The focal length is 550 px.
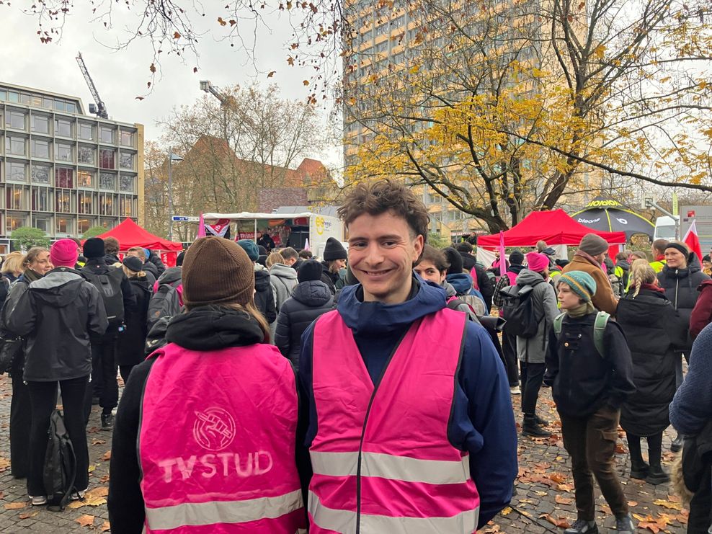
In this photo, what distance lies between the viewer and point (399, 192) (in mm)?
1985

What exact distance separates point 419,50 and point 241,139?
29010 mm

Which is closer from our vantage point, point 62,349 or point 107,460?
point 62,349

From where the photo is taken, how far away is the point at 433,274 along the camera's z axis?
169 inches

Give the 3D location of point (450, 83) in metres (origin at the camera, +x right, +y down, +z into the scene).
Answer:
(2.63, -5.08, 15.24)

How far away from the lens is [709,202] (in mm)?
40656

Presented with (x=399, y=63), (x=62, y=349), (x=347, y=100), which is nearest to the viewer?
(x=62, y=349)

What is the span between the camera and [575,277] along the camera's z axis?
4.16 metres

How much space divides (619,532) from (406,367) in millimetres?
3173

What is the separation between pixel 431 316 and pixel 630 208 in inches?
1016

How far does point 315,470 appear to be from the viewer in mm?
1832

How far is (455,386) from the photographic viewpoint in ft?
5.82

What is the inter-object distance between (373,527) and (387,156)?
45.7 feet

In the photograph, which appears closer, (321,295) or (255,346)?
(255,346)

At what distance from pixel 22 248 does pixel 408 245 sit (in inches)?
1800

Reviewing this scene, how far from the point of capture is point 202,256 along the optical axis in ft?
6.66

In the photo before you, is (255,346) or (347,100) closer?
(255,346)

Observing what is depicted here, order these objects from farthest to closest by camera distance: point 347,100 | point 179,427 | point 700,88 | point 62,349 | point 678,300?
1. point 347,100
2. point 700,88
3. point 678,300
4. point 62,349
5. point 179,427

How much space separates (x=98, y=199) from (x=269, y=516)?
85997mm

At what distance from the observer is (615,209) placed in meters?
21.9

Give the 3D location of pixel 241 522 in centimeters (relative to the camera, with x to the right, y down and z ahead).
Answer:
(-37, 83, 179)

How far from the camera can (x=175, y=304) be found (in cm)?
623

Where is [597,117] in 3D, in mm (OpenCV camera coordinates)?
(5634, -3486, 12844)
